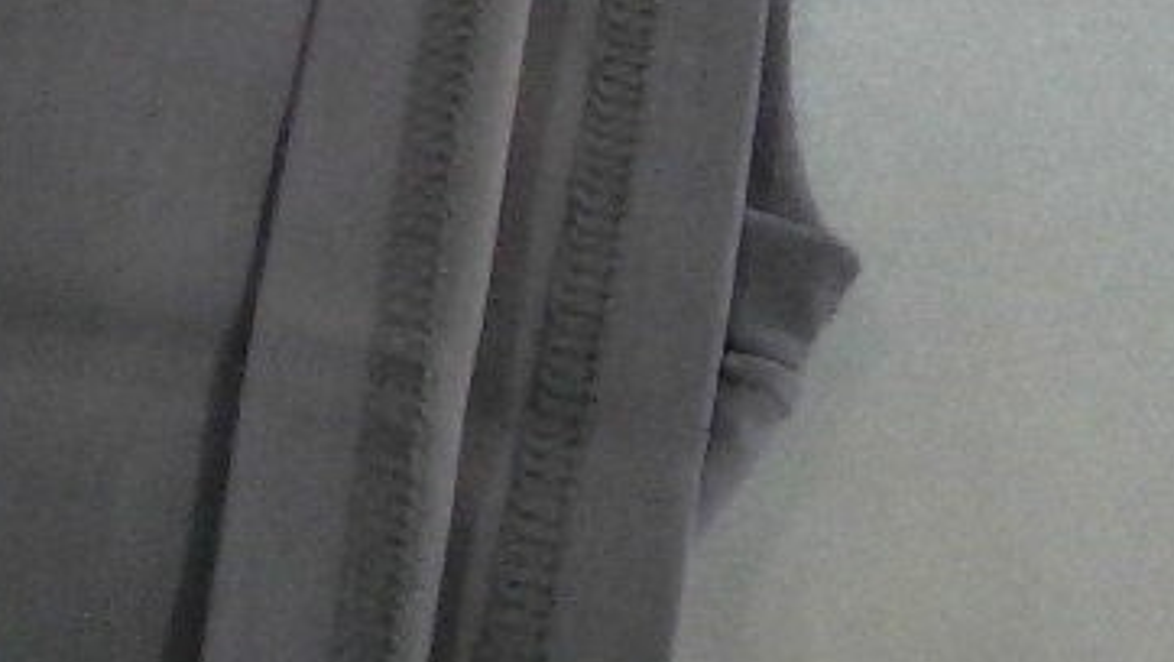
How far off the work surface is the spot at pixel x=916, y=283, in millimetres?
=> 0
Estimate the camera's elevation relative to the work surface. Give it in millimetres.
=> 177
